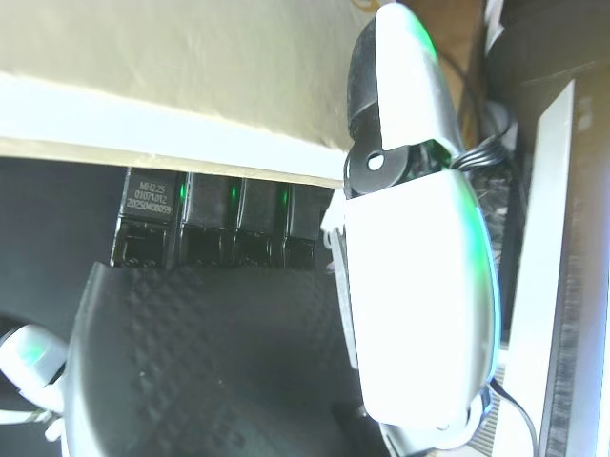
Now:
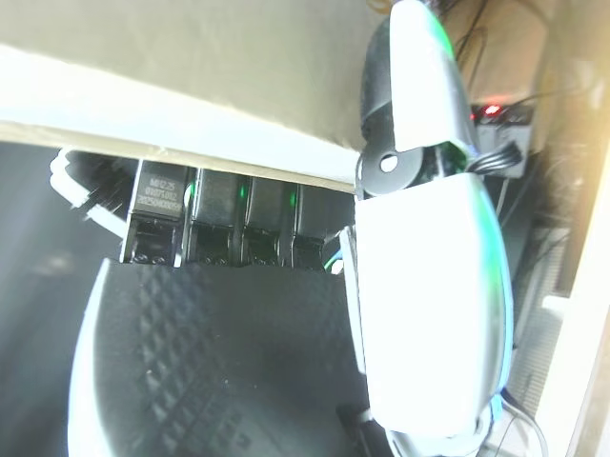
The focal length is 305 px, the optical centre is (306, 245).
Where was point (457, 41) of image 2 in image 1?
hidden
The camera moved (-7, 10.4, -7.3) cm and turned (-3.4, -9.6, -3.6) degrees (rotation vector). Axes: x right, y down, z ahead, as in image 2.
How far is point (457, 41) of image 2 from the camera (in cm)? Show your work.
Match in image 1: hidden, so can't triangulate
Depth by eye ≈ 63.7 cm
